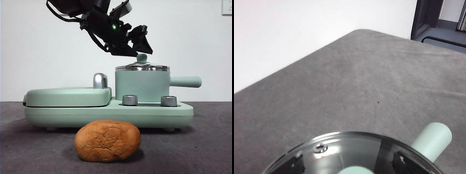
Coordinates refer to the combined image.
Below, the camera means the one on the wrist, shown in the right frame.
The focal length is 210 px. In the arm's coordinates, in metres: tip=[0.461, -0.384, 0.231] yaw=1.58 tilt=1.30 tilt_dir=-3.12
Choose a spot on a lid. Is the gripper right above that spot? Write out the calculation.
Lid: at (337, 152)
Where the gripper would land: (351, 165)
Error right in the picture ≈ -0.015 m
Error up in the picture ≈ 0.052 m
Picture right, in the arm's axes = (cos(yaw), sin(yaw)) = (cos(1.58), sin(1.58)) = (-0.009, 1.000)
Picture up, in the arm's axes = (-sin(yaw), cos(yaw)) = (-1.000, -0.009)
Move = error right × picture right + error up × picture up = -0.015 × (-0.009, 1.000) + 0.052 × (-1.000, -0.009) = (-0.052, -0.015) m
Target = tip + move = (0.461, -0.384) + (-0.052, -0.015) = (0.409, -0.399) m
Length of the move = √((-0.052)² + (-0.015)²) = 0.054 m
Lined up (within 0.02 m)? 0.054 ≥ 0.02, so no
